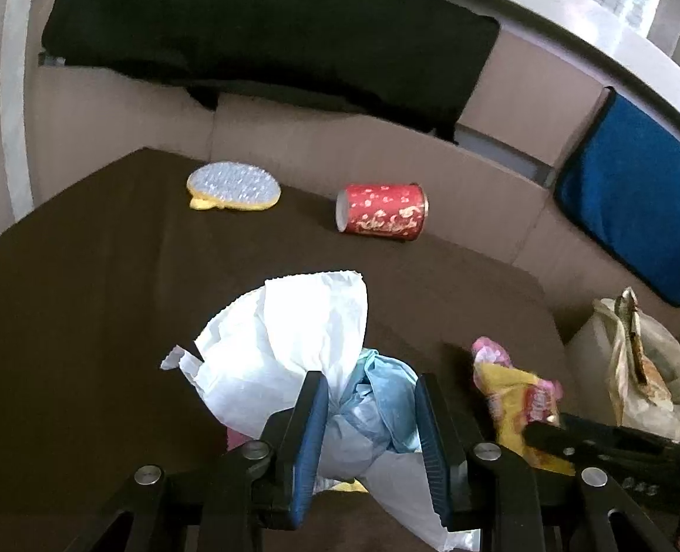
Locate a yellow-edged brush and estimate the distance from the camera (m). If something is missing from the image, reply 'absent'. Answer: (234,188), 0.373 m
How far back from the lens is the spot at (475,234) in m? Reply in plain English. Answer: 0.441 m, roughly.
Distance of the spot at (176,266) from the lens in m? Reply in plain English. Answer: The camera is 0.276 m from the spot at (176,266).
